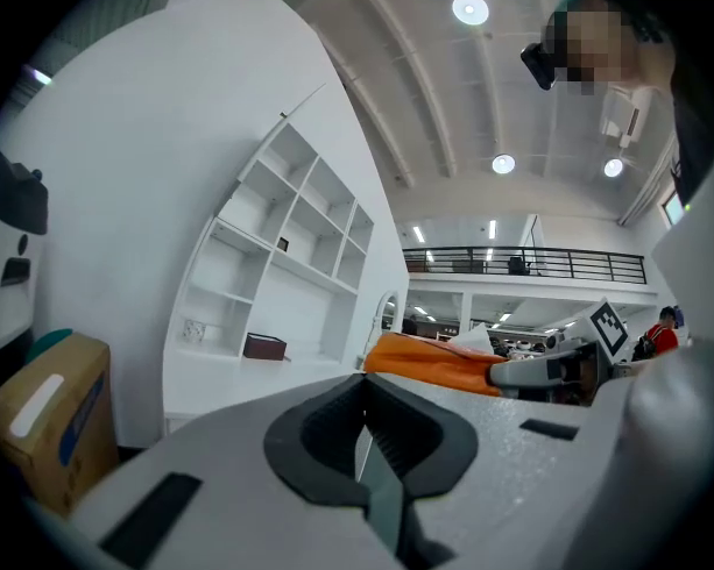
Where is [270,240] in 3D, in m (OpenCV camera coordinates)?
(-0.408, -0.214, 0.776)

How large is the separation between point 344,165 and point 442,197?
143.16 inches

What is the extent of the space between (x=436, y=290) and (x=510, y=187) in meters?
3.22

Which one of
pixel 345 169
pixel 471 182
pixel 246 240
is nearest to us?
pixel 246 240

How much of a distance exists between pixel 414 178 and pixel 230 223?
4806 mm

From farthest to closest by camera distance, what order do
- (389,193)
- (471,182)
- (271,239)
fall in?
(389,193) → (471,182) → (271,239)

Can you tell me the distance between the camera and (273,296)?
1.00 m

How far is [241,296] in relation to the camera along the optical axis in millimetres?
771

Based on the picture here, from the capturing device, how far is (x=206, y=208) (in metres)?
0.60

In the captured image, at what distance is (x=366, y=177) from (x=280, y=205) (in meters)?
1.16

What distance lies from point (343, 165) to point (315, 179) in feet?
1.51

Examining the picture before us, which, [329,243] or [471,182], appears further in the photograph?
[471,182]

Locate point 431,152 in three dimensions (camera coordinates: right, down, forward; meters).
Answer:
(1.707, -3.076, 3.333)

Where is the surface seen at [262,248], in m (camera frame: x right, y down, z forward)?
(-0.418, -0.164, 0.721)

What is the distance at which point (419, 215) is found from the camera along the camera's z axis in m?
4.08

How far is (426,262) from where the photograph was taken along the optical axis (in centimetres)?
453.5

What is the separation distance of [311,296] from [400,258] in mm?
1660

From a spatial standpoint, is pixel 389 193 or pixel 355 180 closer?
pixel 355 180

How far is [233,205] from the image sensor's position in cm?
76.0

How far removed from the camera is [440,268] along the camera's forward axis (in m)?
4.35

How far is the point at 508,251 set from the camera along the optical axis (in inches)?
135.93

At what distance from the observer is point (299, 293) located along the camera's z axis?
115.3 centimetres
